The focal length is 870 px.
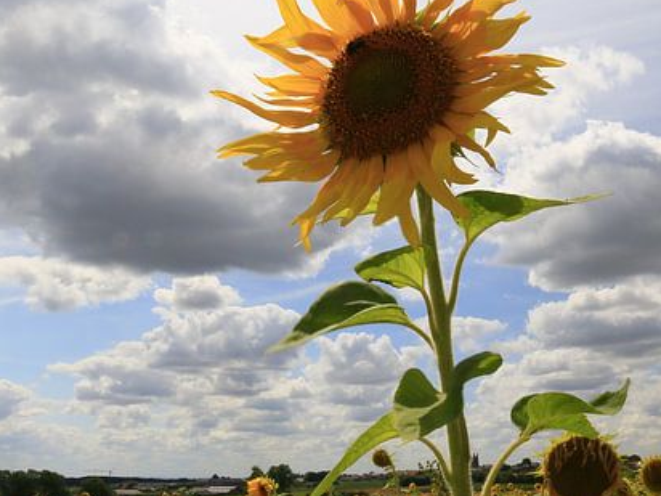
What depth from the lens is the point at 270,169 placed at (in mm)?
1895

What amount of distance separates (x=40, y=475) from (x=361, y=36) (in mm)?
18991

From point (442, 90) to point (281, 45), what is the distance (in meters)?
0.41

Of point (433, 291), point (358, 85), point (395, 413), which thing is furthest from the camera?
point (358, 85)

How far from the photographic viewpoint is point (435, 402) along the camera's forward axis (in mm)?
1350

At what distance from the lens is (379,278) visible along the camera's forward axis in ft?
5.46

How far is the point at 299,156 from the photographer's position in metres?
1.90

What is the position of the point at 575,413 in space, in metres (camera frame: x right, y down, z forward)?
(0.43, 0.29, 1.49)

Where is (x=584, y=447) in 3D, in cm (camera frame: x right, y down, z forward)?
(69, 53, 230)

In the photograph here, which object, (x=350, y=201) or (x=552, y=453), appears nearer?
(x=350, y=201)

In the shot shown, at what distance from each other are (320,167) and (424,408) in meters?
0.71

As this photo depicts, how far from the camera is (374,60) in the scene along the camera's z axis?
183cm

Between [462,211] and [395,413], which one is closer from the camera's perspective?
[395,413]

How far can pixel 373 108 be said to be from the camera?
1792 mm

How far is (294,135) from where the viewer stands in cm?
192

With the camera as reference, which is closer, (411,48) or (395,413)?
(395,413)

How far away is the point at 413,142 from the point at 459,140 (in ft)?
0.31

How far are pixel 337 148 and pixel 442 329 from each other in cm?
51

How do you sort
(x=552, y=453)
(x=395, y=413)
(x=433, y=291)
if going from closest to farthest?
(x=395, y=413) < (x=433, y=291) < (x=552, y=453)

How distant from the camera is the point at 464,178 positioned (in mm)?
1622

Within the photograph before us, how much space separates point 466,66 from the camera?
1.77 m

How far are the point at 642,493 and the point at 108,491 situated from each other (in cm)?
711

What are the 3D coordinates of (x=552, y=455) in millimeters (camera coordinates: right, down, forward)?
(613, 569, 2355)
